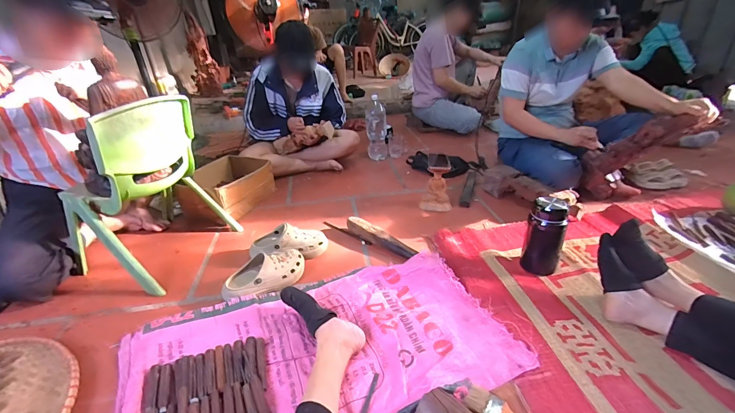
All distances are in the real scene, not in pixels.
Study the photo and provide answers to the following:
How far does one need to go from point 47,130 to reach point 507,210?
5.094 ft

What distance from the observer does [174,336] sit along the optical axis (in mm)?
790

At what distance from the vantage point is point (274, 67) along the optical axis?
1.57 metres

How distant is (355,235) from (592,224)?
2.687 ft

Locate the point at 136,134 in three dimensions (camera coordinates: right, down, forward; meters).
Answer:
(-0.611, -0.191, 0.888)

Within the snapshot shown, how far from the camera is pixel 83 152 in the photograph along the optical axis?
3.001ft

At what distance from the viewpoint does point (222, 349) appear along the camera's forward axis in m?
0.76

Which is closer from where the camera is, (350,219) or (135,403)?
(135,403)

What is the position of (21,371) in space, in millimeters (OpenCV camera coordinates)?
(-754, 361, 732)

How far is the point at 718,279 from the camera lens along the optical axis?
3.114 feet

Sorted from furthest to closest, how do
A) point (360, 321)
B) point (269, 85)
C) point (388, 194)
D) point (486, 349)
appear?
1. point (269, 85)
2. point (388, 194)
3. point (360, 321)
4. point (486, 349)

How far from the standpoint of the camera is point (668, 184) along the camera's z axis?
145.6 centimetres

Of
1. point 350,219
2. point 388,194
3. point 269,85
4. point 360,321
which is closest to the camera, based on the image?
point 360,321

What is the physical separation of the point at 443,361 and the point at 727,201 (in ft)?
4.53

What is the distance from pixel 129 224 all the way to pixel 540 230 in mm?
1386

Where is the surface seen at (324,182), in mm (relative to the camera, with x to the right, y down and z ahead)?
(-200, -113, 1572)

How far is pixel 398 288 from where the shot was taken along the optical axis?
3.051ft

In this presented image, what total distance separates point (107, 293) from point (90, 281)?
0.331ft

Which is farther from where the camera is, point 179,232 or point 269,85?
point 269,85

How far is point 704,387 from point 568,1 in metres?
1.19

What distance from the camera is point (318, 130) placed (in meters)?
1.57

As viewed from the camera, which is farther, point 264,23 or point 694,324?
point 264,23

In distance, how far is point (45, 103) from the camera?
97.2 centimetres
